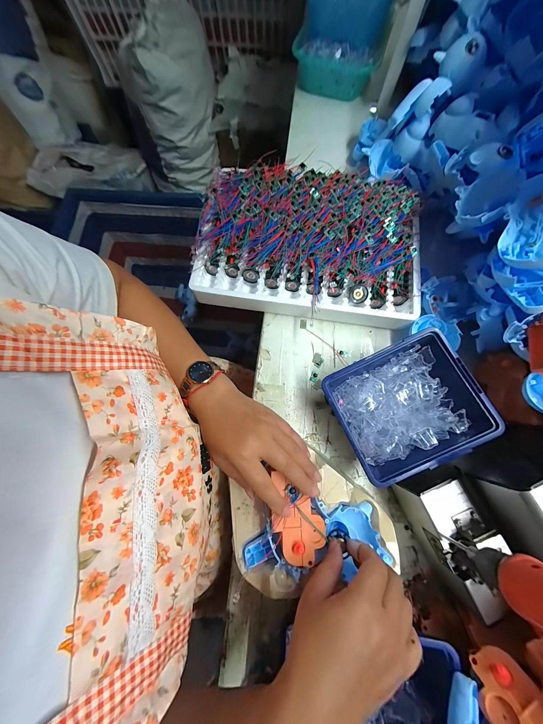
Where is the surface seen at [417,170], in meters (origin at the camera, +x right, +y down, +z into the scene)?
(0.249, -0.328, 0.407)

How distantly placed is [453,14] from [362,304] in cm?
45.6

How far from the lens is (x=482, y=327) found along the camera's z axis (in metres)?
0.332

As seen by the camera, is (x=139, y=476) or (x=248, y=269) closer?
(x=139, y=476)

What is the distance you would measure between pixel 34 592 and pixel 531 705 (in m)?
0.367

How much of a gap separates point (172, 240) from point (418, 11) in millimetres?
920

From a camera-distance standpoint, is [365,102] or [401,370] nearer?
[401,370]

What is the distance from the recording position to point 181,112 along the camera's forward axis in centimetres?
73.0

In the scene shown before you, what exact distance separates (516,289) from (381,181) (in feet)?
0.818

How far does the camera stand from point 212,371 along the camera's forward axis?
28.1 centimetres

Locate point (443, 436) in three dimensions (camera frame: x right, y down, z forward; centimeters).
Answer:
(21.5, 9.3, 29.7)

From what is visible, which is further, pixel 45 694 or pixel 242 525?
pixel 242 525

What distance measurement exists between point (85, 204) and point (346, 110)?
918 mm

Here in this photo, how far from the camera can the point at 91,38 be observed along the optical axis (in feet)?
2.845

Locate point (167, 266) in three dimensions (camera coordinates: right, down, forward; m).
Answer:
(-0.498, -0.460, 1.144)

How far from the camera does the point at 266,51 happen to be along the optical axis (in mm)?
865

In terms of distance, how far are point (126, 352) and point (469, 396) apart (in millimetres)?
387

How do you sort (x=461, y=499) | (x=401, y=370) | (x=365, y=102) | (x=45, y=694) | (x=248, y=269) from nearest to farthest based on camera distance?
(x=45, y=694), (x=461, y=499), (x=401, y=370), (x=248, y=269), (x=365, y=102)

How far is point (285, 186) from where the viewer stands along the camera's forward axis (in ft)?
1.234

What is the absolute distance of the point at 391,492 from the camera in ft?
1.066

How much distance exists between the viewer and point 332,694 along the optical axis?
6.59 inches

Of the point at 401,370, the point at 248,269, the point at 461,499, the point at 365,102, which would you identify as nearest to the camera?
the point at 461,499

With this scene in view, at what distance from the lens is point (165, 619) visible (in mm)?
175
